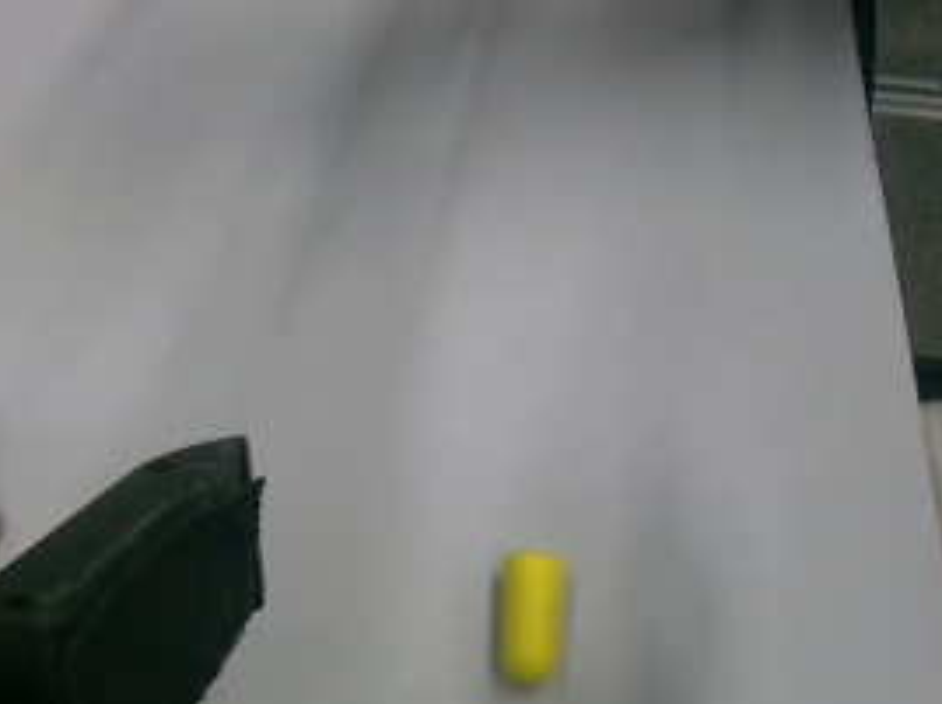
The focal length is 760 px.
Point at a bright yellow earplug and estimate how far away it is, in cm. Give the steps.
Position in the image: (530, 621)
Opposite edges: (530, 555), (530, 688)
Apparent size = 688 - 555 = 133 px
Real size: about 2.6 cm
Depth = focal length * real size / apparent size = 760 * 2.6 / 133 = 14.9 cm
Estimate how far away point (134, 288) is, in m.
0.198
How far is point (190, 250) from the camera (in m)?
0.205
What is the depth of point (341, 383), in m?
0.186
